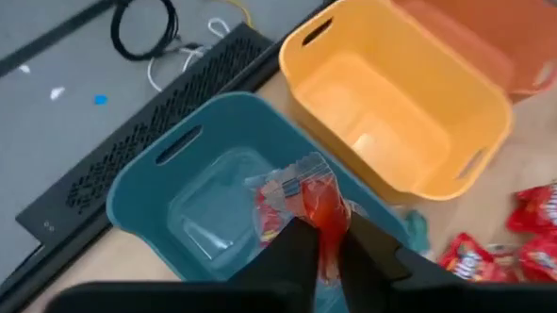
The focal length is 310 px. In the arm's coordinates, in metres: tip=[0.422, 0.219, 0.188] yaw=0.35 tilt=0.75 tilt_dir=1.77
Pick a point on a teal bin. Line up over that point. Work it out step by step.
Teal bin: pixel (150, 196)
Going straight down, the gripper lands at: (288, 263)
Gap right in the image ≈ -0.118 m
Gap up in the image ≈ 0.048 m
Image right, in the arm's axes = (cos(yaw), sin(yaw)) = (cos(0.35), sin(0.35)) = (0.939, 0.343)
Image up, in the arm's axes = (-sin(yaw), cos(yaw)) = (-0.343, 0.939)
Move = gap right * image right + gap up * image up = -0.118 * (0.939, 0.343) + 0.048 * (-0.343, 0.939) = (-0.127, 0.005) m
New position = tip + move = (0.422, 0.219) + (-0.127, 0.005) = (0.295, 0.224) m
Distance to move = sqrt((-0.127)^2 + 0.005^2) = 0.127 m
Lined up already (within 0.02 m)? 0.127 >= 0.02, so no
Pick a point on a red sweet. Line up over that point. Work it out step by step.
Red sweet: pixel (316, 205)
Going straight down, the gripper lands at: (288, 263)
Gap right in the image ≈ -0.009 m (as if seen from straight overhead; perspective puts the point's pixel right of the landing spot)
Gap up in the image ≈ 0.000 m
Image right, in the arm's axes = (cos(yaw), sin(yaw)) = (cos(0.35), sin(0.35)) = (0.939, 0.343)
Image up, in the arm's axes = (-sin(yaw), cos(yaw)) = (-0.343, 0.939)
Move = gap right * image right + gap up * image up = -0.009 * (0.939, 0.343) + 0.000 * (-0.343, 0.939) = (-0.008, -0.003) m
New position = tip + move = (0.422, 0.219) + (-0.008, -0.003) = (0.414, 0.216) m
Distance to move = sqrt((-0.008)^2 + (-0.003)^2) = 0.009 m
Lined up already (within 0.02 m)? 0.009 < 0.02, so yes
